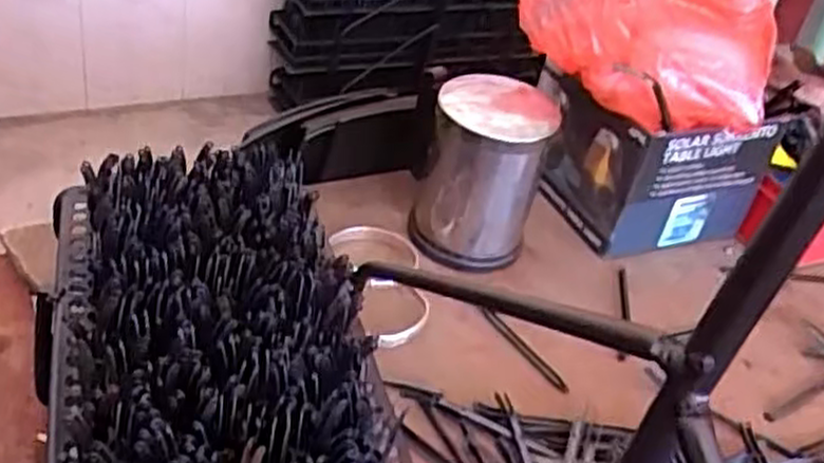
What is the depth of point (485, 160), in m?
0.547
